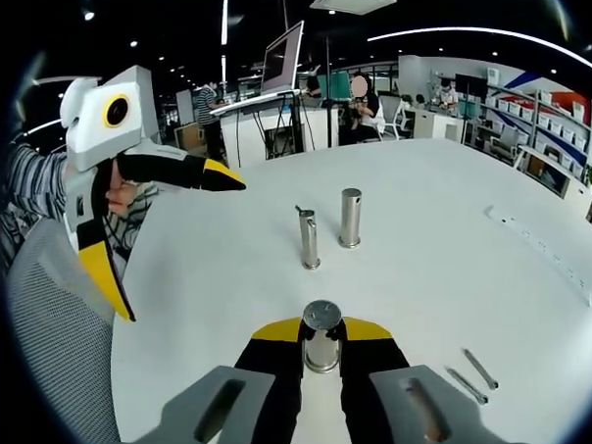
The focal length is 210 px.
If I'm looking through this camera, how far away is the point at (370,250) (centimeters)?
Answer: It's roughly 21.8 centimeters from the lens.
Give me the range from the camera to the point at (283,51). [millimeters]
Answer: 517 millimeters from the camera.
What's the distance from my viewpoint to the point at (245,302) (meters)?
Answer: It's roughly 0.179 meters from the lens.
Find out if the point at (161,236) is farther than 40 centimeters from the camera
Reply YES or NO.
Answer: NO.
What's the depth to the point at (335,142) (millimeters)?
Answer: Somewhere near 2053 millimeters.
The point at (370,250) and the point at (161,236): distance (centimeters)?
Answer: Best guess: 31.0 centimeters.
